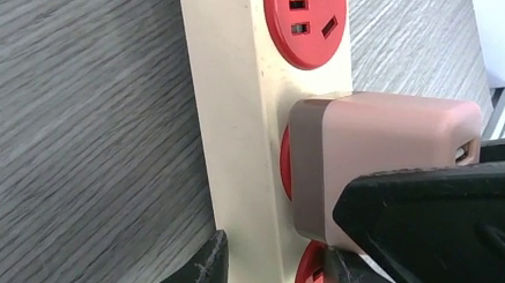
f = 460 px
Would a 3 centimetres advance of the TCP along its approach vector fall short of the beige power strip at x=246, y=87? No
